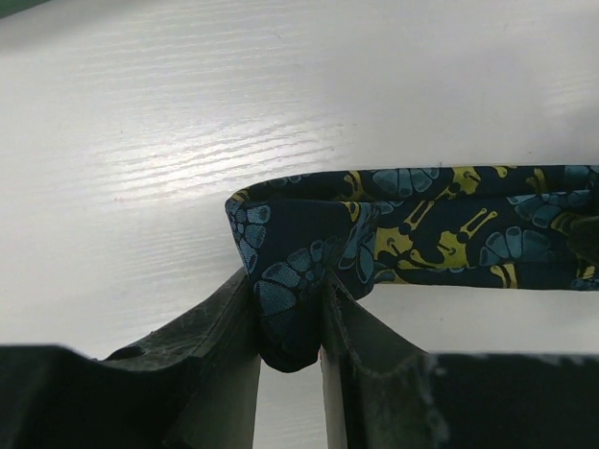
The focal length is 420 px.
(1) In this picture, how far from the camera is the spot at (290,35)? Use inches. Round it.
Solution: I'd say 8in.
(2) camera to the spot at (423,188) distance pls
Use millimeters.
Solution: 203mm.
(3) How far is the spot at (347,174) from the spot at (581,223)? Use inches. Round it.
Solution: Just about 4in.
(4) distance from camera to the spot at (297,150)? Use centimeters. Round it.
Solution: It's about 21cm away.
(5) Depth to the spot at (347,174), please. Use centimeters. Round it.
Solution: Close to 20cm.
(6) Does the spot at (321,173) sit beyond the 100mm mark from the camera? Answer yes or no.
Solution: yes
